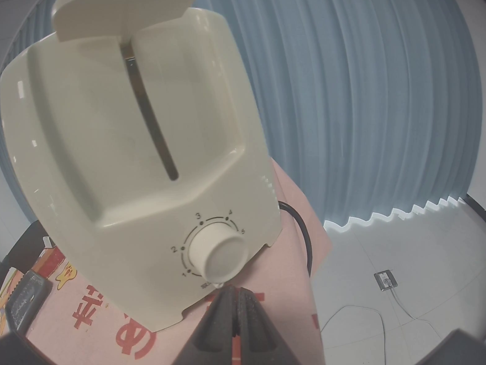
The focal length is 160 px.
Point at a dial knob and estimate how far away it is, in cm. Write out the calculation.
Pixel: (222, 260)
Edges: (198, 273), (237, 231)
Span in the image = √((237 - 198)² + (273 - 231)²) = 57 px
Real span ≈ 2.7 cm
Distance from the camera = focal length · real span / span in the image = 160 · 2.7 / 57 = 7.6 cm
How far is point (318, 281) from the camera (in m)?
0.80
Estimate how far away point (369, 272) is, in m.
0.72
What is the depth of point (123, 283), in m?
0.06
